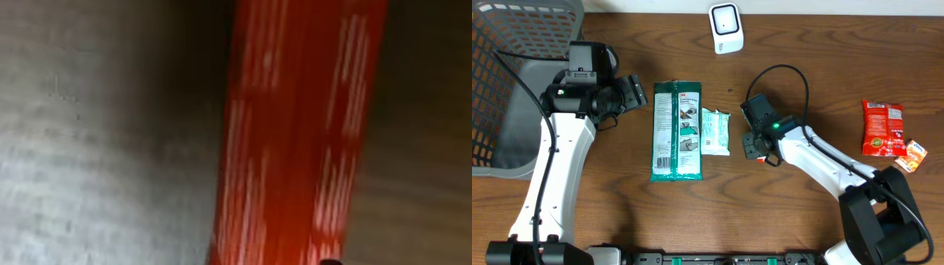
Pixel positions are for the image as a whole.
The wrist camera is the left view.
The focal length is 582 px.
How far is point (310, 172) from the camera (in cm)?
11.2
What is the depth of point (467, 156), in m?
0.124
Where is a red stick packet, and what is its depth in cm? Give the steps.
Position in the image: (311, 54)
Endpoints: (227, 91), (366, 110)
Size in pixels = √((366 - 227)² + (110 - 91)²) = 140 px
True size ≈ 2.7 cm
Depth = focal length × true size / size in pixels = 582 × 2.7 / 140 = 11.2 cm
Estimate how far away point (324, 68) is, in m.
0.108
